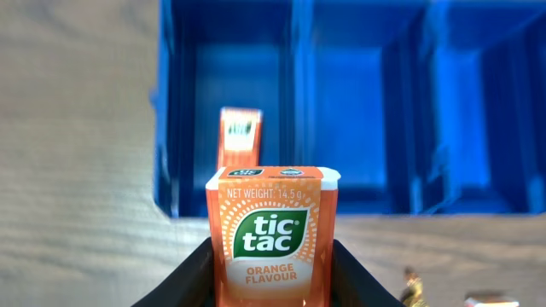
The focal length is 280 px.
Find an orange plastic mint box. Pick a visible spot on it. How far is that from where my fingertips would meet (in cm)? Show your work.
Where the fingertips would meet: pixel (267, 256), depth ≈ 9.6 cm
Orange plastic mint box: pixel (271, 203), depth ≈ 7.3 cm
Forward = object depth − fingertip depth = 7.3 − 9.6 = -2.3 cm
Right of the fingertips ≈ 0.1 cm
Down from the fingertips ≈ -2.3 cm
Straight-line distance = √(forward² + right² + down²) = √((-2.3)² + 0.1² + (-2.3)²) = 3.3 cm
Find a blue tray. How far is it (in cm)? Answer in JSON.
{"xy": [395, 85], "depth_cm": 24.5}
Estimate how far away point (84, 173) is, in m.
0.252
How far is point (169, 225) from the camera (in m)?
0.251
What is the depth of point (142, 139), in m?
0.258
